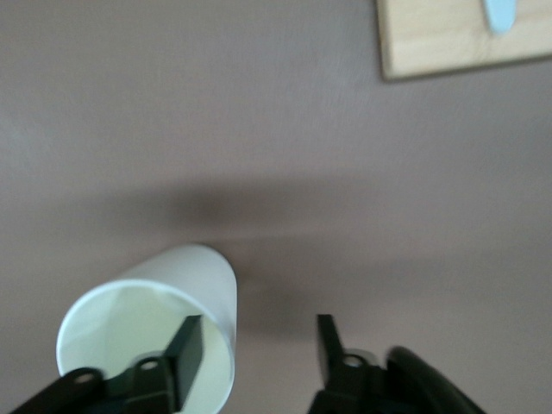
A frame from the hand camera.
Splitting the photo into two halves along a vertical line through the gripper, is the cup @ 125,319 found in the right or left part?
left
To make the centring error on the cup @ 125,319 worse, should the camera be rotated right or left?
right
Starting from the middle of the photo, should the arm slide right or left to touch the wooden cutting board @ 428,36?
right
